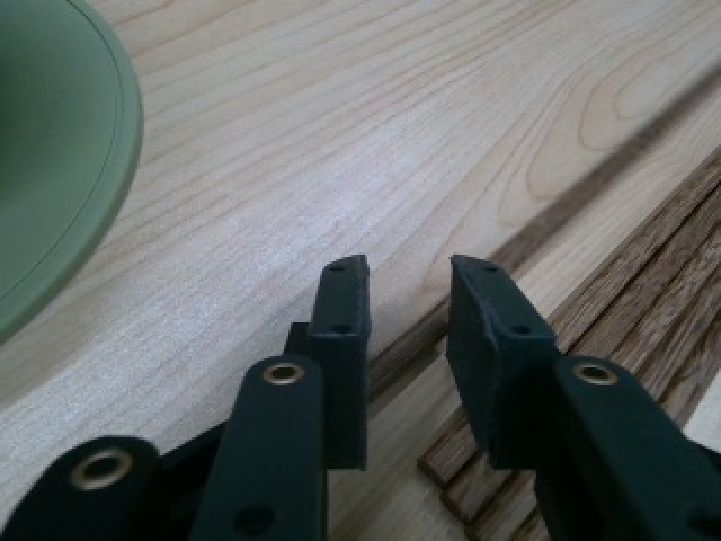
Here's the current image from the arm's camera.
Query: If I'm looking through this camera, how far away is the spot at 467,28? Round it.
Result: 7 inches
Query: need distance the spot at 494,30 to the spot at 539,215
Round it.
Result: 3 inches
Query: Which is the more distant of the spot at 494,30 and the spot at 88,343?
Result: the spot at 494,30
